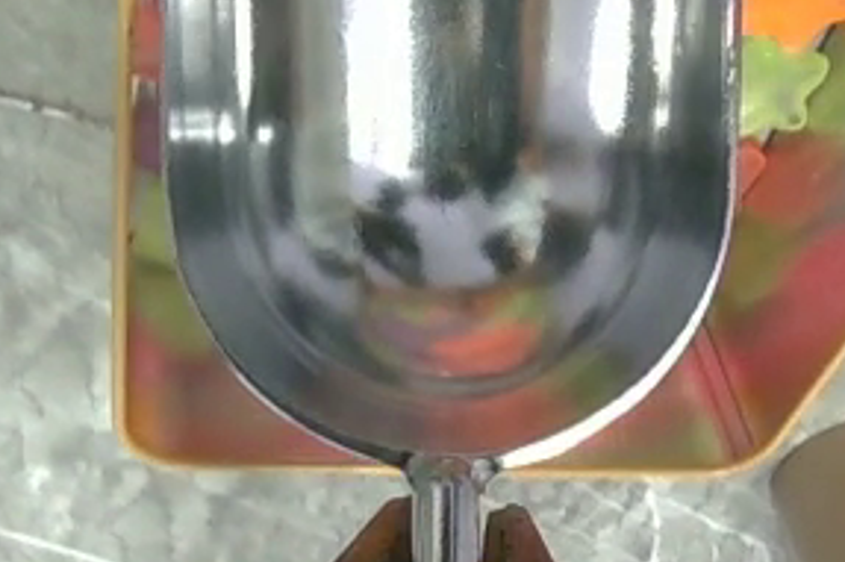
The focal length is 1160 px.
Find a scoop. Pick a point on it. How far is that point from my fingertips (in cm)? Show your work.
Where the fingertips would meet: pixel (452, 527), depth: about 14.9 cm
Scoop: pixel (448, 154), depth: about 11.0 cm
Forward = object depth - fingertip depth = 11.0 - 14.9 = -3.9 cm
Right of the fingertips: about 0.1 cm
Down from the fingertips: about -4.0 cm
Straight-line distance = sqrt(forward^2 + right^2 + down^2) = sqrt((-3.9)^2 + 0.1^2 + (-4.0)^2) = 5.6 cm
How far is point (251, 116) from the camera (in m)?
0.111
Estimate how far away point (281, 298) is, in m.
0.114
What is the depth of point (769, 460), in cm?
30.9
